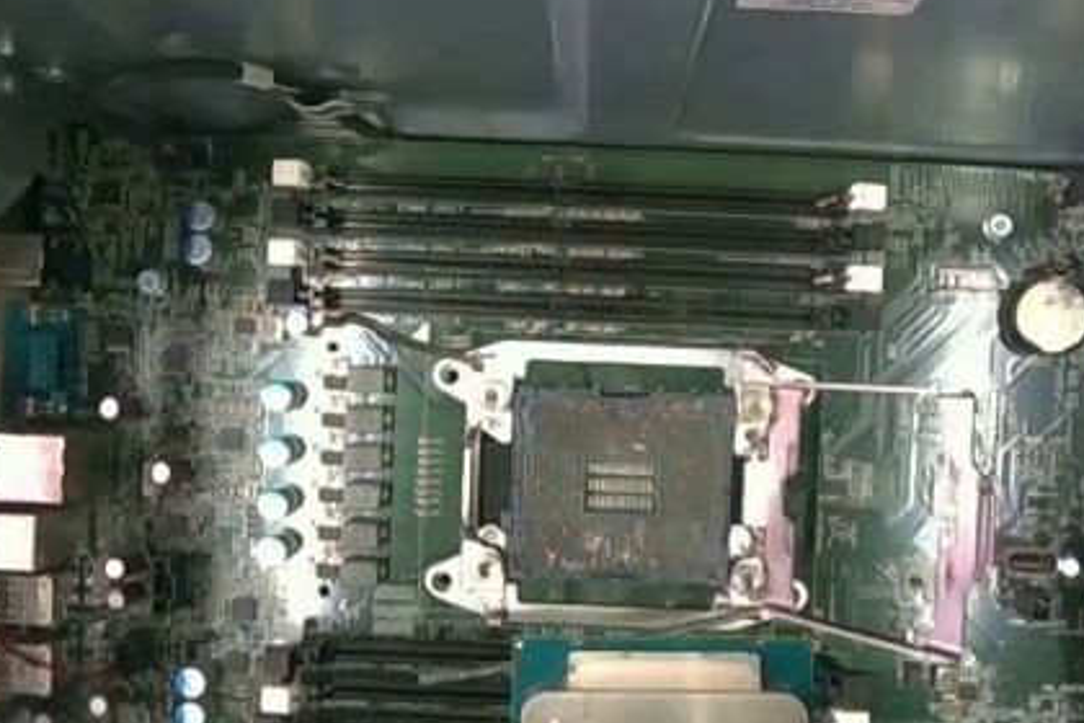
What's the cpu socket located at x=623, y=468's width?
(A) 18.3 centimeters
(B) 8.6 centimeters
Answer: B
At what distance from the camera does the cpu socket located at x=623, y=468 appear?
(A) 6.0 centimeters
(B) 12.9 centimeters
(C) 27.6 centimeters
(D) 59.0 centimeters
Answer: C
